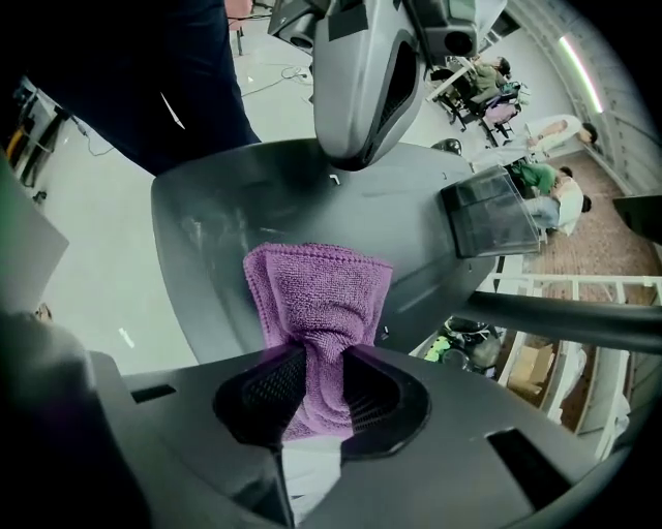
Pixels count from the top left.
Q: Which one's further back, point <201, 221> or point <411, 183>?
A: point <411, 183>
Q: If you stretched a string from the purple cloth seen at <316, 294> straight to the TV stand seen at <207, 238>, how long would it be? Report lengths in mm.
A: ~83 mm
Q: For the log: distance between point <427, 207> and point <279, 204>? Report lengths in mm.
A: ~165 mm
Q: please estimate depth for point <260, 323>
Report lengths in mm.
A: ~100 mm
Q: How far back is point <427, 207> relative to the TV stand seen at <207, 238>, as seen by the camera? Report lengths in mm.
A: ~71 mm
Q: What's the distance from my viewpoint to the purple cloth seen at <316, 294>? Report lengths in mm.
A: ~91 mm
